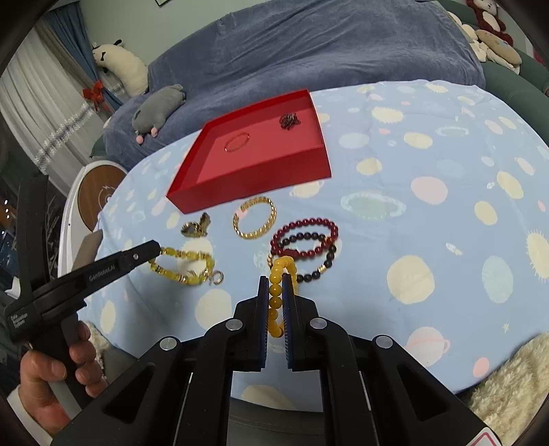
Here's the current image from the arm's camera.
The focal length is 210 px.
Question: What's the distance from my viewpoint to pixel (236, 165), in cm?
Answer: That's 35.5 cm.

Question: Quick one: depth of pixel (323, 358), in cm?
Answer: 6.2 cm or so.

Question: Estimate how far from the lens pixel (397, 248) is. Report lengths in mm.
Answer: Roughly 179 mm from the viewpoint.

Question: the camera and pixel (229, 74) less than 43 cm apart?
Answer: no

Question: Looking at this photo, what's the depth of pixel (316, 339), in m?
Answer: About 0.072 m.

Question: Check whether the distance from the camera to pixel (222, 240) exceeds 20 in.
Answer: no

